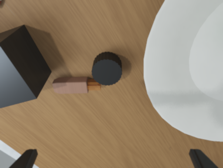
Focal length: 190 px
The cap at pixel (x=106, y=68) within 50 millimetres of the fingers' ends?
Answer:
No.
